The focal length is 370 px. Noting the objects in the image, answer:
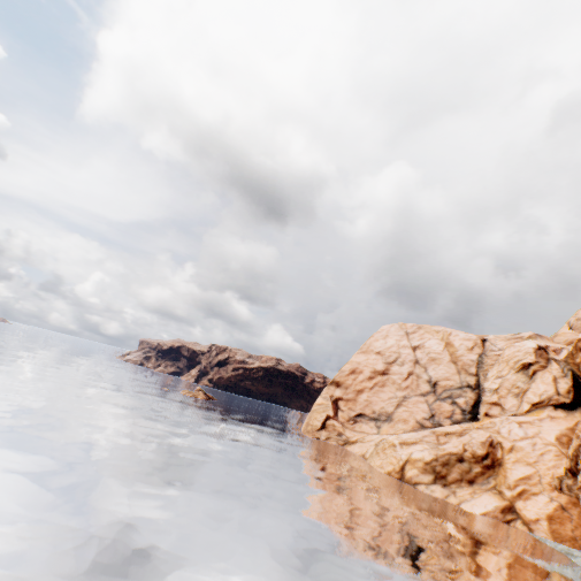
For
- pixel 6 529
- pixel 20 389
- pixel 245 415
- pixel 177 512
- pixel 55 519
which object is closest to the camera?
pixel 6 529

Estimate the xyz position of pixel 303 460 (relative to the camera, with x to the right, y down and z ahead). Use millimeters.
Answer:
(1349, 19625, 40800)

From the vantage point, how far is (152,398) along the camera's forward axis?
195ft

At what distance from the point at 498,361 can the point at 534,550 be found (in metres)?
35.4

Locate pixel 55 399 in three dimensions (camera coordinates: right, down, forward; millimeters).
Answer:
(-26194, 12333, 38385)

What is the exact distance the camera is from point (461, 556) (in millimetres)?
23709

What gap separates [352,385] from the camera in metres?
75.8

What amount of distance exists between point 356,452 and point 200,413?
2543cm

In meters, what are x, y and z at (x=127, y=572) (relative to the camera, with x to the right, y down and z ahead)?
(-5.98, 10.36, 12.32)

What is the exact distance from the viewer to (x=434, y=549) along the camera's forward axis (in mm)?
23595

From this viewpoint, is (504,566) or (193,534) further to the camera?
(504,566)

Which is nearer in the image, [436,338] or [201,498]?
[201,498]

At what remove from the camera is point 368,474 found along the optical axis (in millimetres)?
42978

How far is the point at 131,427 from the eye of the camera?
34962 mm

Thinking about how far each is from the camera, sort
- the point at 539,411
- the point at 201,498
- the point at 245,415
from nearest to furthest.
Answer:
the point at 201,498
the point at 539,411
the point at 245,415

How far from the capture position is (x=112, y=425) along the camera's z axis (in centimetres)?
3375

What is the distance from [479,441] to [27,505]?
45893 millimetres

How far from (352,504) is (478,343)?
172 feet

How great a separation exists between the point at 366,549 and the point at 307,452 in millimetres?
27347

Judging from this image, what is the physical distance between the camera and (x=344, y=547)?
19927 millimetres

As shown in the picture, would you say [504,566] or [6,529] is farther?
[504,566]

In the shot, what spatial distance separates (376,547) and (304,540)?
500 centimetres

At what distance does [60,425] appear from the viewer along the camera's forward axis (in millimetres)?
29070
